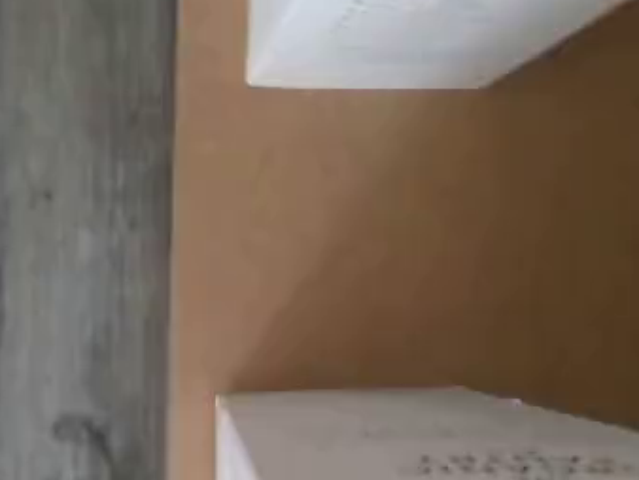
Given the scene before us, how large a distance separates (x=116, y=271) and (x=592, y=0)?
197 millimetres

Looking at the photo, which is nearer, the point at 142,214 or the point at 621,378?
the point at 621,378

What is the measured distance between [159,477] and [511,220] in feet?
0.465

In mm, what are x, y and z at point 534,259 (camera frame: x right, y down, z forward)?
(58, 5, 313)

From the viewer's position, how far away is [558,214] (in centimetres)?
31.4

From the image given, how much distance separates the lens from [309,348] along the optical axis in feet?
0.998

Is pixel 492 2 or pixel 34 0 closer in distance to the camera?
pixel 492 2

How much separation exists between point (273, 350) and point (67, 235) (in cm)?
9.8

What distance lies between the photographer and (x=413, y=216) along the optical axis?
310 millimetres

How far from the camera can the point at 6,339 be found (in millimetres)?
359

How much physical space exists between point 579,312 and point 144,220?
0.141 metres

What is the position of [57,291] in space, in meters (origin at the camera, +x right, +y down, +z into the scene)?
(-0.084, 0.017, 0.363)

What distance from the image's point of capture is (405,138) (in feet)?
1.020

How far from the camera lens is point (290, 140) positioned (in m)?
0.307

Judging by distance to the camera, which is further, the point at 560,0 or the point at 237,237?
the point at 237,237

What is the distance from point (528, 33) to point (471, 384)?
0.339ft

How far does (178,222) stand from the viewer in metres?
0.303

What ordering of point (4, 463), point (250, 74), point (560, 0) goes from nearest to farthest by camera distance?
1. point (560, 0)
2. point (250, 74)
3. point (4, 463)

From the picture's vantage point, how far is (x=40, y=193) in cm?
36.4

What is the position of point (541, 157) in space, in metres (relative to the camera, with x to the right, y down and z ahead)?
(0.060, -0.022, 0.315)

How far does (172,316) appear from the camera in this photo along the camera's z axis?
0.302 metres

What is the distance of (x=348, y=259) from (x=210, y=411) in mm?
54

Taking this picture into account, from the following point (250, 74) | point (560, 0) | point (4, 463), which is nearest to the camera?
point (560, 0)
